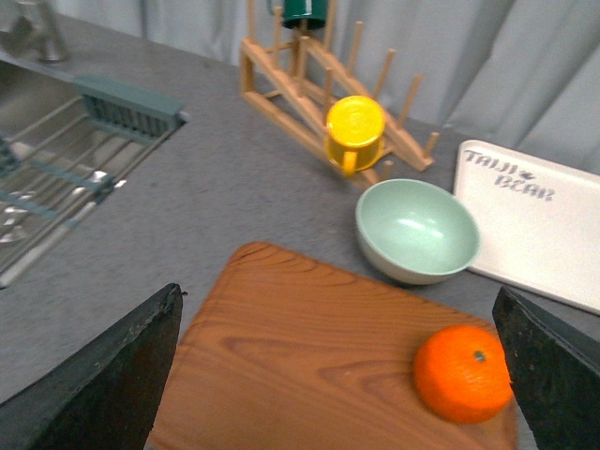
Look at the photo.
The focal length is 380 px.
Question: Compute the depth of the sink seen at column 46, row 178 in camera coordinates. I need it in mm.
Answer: 511 mm

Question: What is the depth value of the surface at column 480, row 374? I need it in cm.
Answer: 28.0 cm

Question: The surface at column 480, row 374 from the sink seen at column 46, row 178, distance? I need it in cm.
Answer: 56.7 cm

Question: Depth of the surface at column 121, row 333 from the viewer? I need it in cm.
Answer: 7.8 cm

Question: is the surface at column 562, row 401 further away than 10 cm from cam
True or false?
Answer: false

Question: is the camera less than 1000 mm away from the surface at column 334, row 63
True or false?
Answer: true

